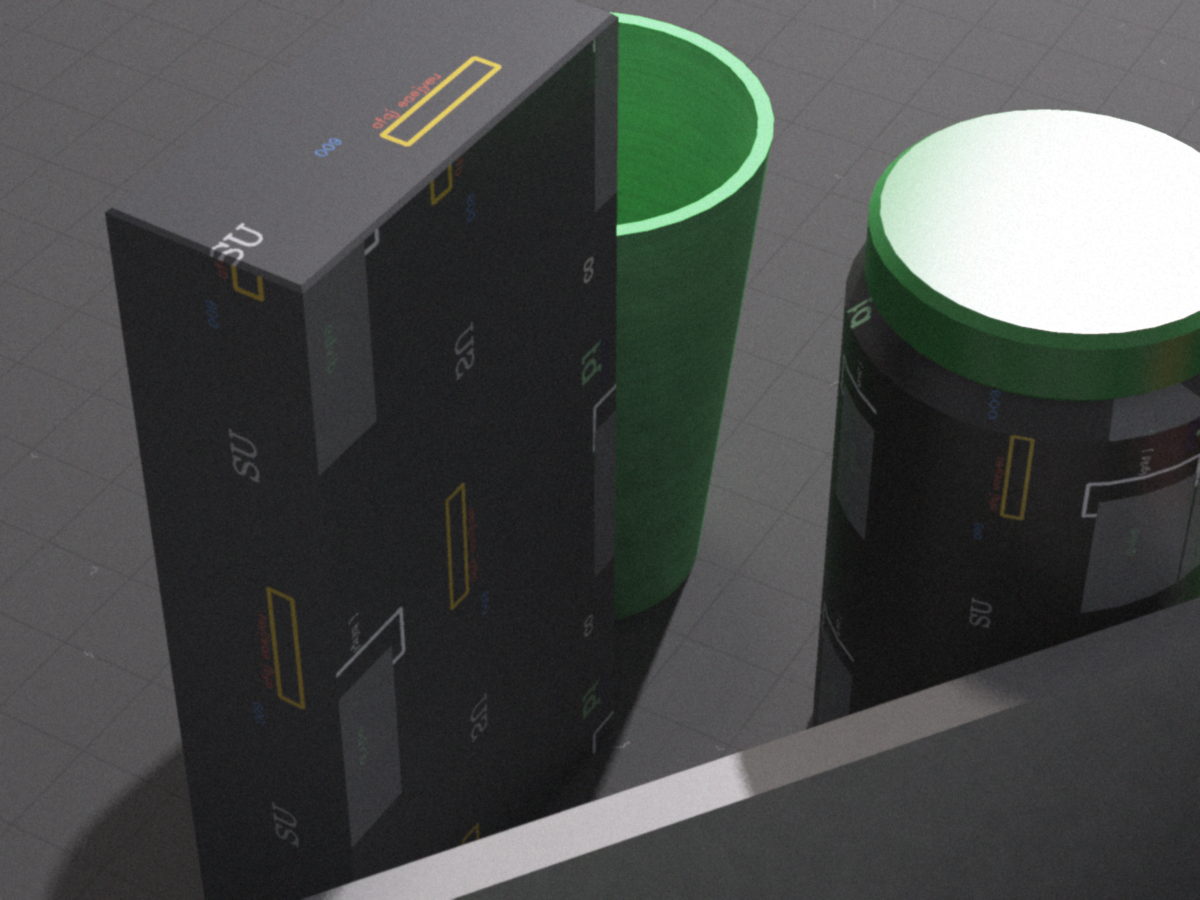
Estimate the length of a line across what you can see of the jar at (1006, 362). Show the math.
Physical span ≈ 10.1 cm
Edges: (1006, 113), (1006, 661)
Apparent span = 661 − 113 = 548 px
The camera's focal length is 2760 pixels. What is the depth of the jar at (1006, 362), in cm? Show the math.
Depth = focal length × physical span / apparent span = 2760 × 10.1 / 548 = 50.9 cm
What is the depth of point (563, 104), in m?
0.456
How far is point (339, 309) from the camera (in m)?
0.417
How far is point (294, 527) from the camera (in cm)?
44.2
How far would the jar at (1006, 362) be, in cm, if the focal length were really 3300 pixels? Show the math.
Depth = focal length × physical span / apparent span = 3300 × 10.1 / 548 = 60.8 cm
